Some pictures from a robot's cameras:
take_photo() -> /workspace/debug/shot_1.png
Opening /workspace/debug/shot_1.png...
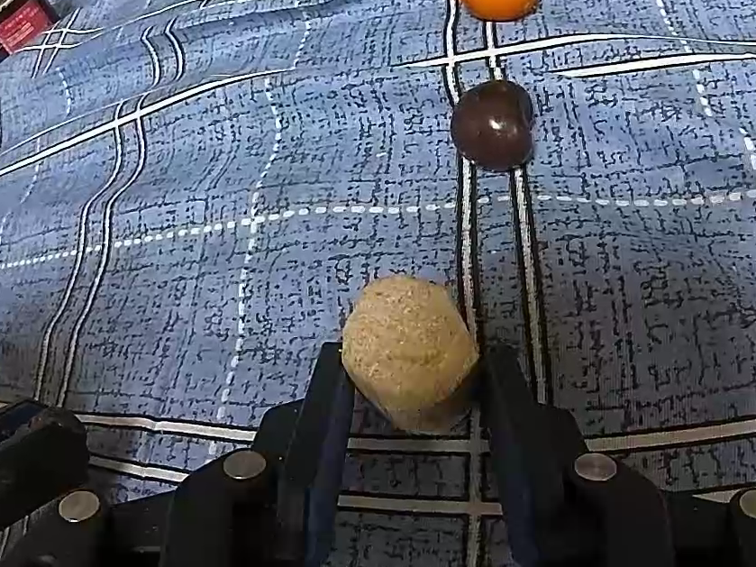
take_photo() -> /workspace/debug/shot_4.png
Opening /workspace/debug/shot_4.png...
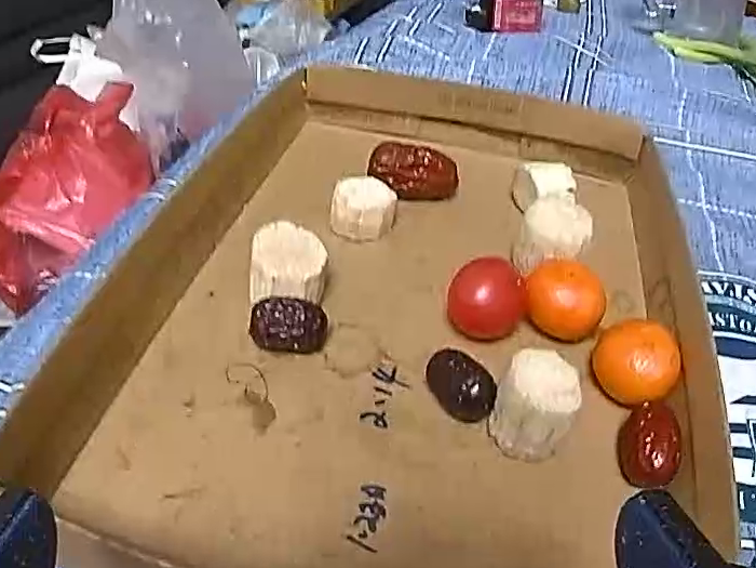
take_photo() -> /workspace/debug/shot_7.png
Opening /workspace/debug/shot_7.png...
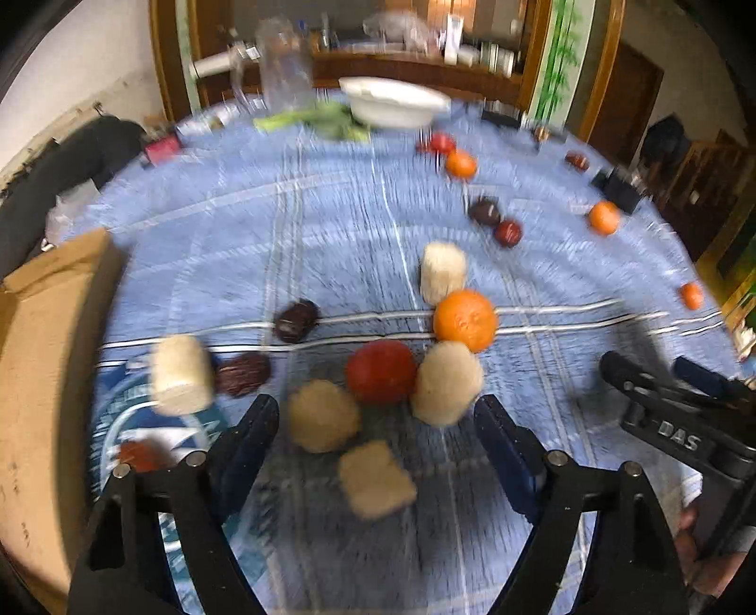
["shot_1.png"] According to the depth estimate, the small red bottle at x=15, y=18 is 0.35 metres from the camera.
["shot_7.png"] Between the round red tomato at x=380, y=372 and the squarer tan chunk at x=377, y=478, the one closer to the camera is the squarer tan chunk.
